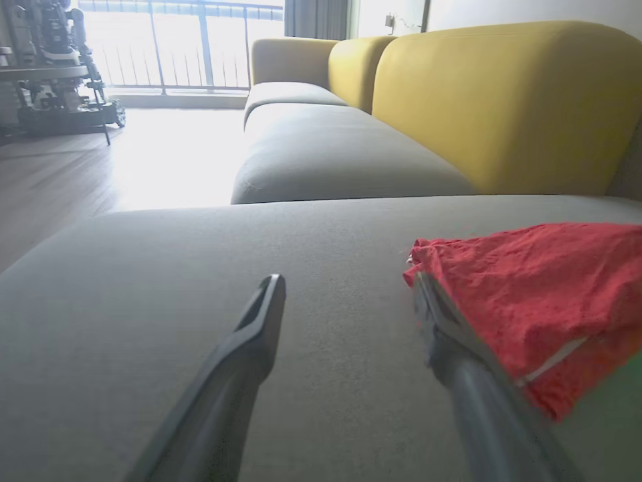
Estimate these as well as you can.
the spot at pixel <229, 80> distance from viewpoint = 144.1 in
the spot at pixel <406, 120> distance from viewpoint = 48.3 in
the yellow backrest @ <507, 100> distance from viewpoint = 27.4 in
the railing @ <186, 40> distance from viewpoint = 135.4 in
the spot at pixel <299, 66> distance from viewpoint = 104.2 in
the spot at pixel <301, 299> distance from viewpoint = 11.8 in
